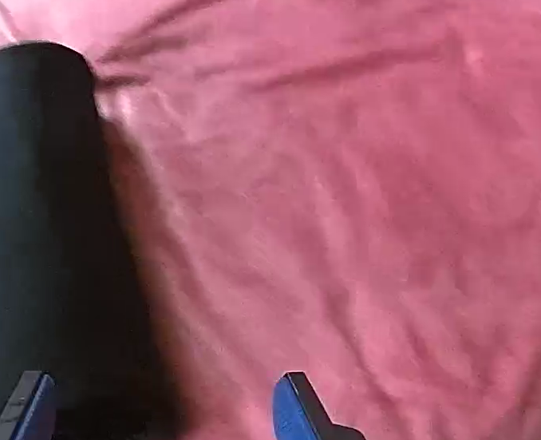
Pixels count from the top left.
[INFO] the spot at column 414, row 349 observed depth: 6.0 in.
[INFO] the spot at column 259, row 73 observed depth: 8.9 in.
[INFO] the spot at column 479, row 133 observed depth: 7.2 in.
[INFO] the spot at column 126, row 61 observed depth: 9.9 in.
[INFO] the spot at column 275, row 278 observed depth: 7.0 in.
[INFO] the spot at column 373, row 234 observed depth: 6.9 in.
